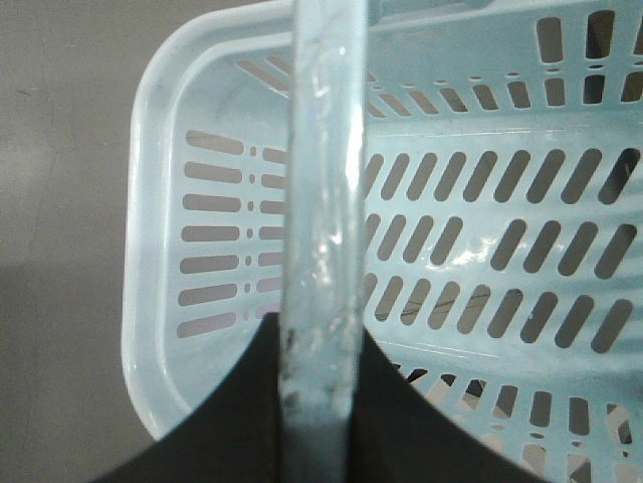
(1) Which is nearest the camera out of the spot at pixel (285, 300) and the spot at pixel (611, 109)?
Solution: The spot at pixel (285, 300)
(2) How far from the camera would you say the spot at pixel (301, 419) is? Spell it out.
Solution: Sixty-eight millimetres
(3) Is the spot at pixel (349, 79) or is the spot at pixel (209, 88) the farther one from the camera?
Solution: The spot at pixel (209, 88)
